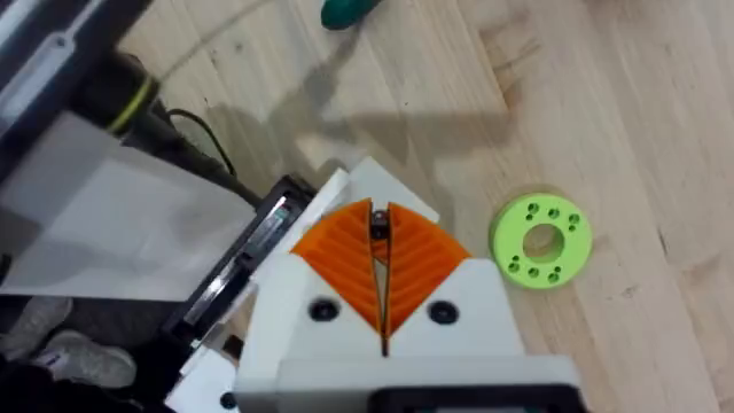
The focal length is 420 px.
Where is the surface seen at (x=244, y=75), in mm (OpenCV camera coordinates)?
(-115, -113, 379)

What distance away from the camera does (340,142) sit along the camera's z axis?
387 millimetres

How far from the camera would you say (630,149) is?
38.3 cm

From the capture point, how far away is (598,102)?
0.38m

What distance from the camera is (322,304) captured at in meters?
0.14

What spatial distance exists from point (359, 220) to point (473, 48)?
0.841 ft

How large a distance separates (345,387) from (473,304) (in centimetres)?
5.3

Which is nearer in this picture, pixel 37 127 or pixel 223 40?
pixel 37 127

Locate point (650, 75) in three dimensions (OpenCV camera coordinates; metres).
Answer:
(0.247, -0.111, 0.371)

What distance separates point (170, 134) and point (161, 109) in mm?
189

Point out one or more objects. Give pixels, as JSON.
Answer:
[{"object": "screw", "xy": [376, 225]}]

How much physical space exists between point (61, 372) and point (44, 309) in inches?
7.86

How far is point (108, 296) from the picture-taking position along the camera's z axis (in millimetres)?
162

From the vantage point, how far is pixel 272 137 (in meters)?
0.39

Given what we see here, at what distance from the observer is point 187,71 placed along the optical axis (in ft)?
1.25

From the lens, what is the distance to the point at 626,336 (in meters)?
0.41

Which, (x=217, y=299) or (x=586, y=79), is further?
(x=586, y=79)

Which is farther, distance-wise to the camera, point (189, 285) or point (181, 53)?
point (181, 53)
